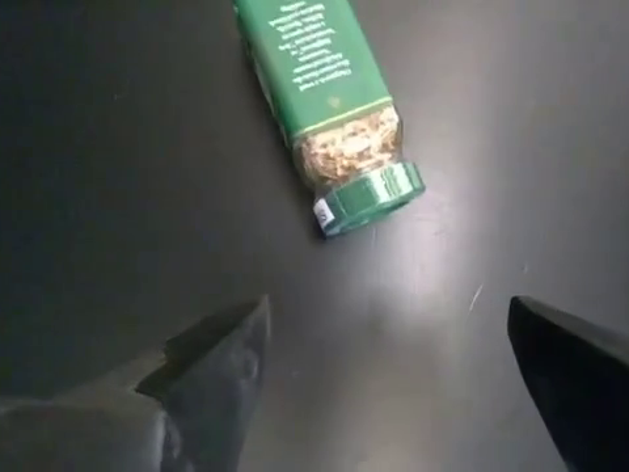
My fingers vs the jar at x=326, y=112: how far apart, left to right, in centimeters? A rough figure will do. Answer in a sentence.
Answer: For the fingers to line up with the jar at x=326, y=112, the hand should shift 2cm to the left.
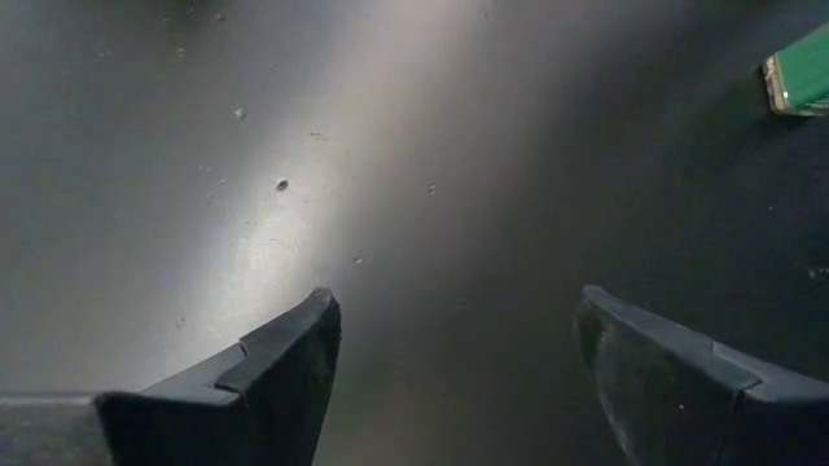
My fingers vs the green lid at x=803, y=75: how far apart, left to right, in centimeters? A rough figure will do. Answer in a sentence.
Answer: For the fingers to line up with the green lid at x=803, y=75, the hand should shift 24cm to the right.
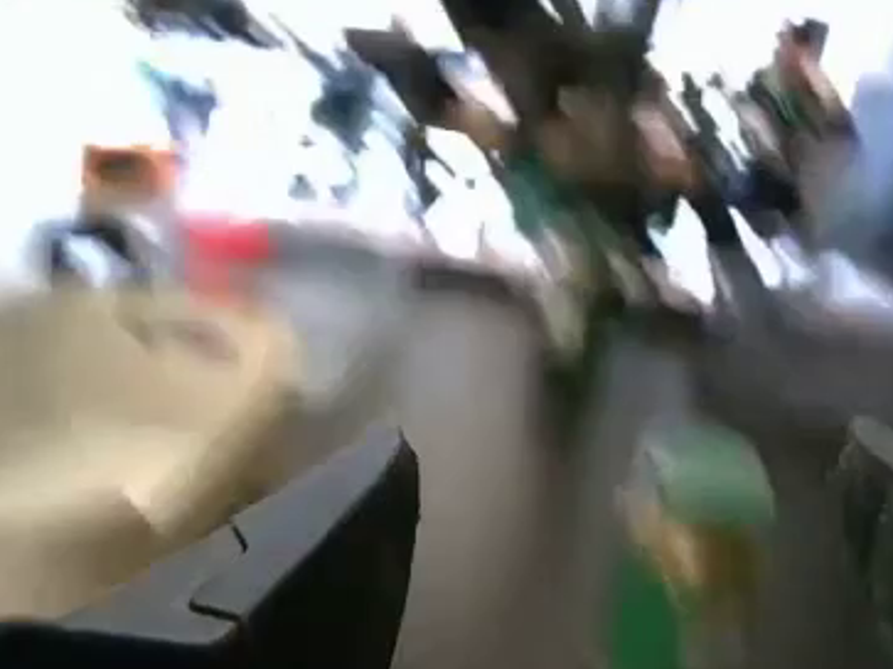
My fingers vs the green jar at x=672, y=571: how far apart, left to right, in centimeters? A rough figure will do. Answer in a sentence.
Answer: For the fingers to line up with the green jar at x=672, y=571, the hand should shift 4cm to the right.
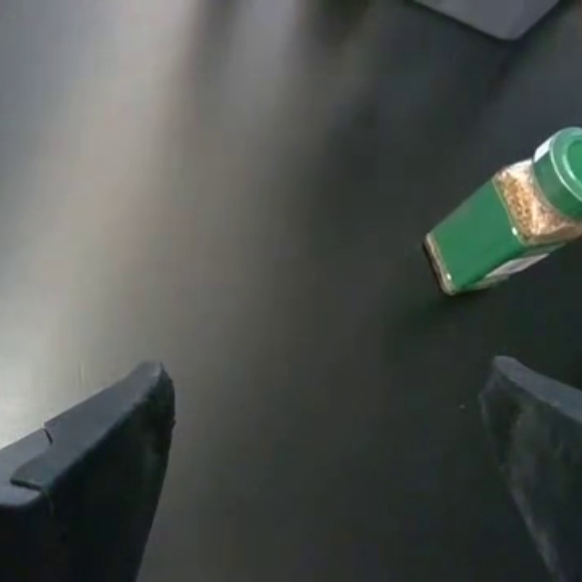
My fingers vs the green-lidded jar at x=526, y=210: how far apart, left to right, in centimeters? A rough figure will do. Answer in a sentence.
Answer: For the fingers to line up with the green-lidded jar at x=526, y=210, the hand should shift 11cm to the right.
